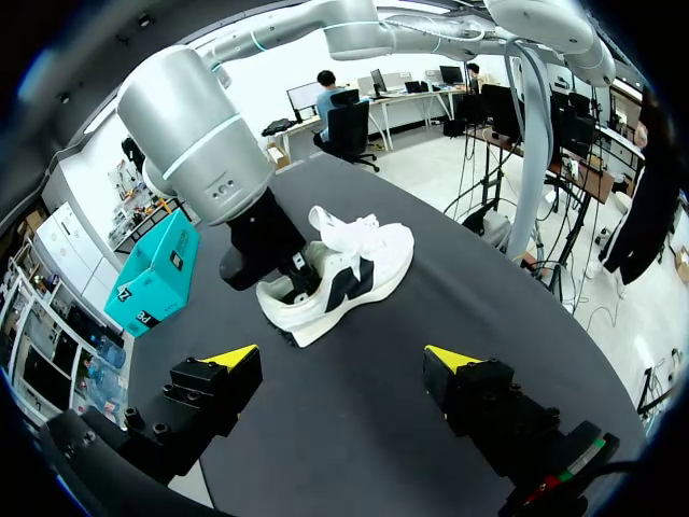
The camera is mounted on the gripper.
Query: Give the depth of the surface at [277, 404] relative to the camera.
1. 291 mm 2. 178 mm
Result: 1. 291 mm
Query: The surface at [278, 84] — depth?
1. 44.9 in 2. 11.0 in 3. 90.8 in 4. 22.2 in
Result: 3. 90.8 in
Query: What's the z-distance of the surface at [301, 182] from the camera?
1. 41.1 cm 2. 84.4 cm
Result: 2. 84.4 cm
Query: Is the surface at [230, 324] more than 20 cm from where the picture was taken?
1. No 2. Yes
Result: 2. Yes
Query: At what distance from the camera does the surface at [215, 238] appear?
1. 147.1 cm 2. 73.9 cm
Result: 2. 73.9 cm
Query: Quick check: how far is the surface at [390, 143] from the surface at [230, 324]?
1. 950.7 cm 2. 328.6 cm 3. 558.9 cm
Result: 2. 328.6 cm
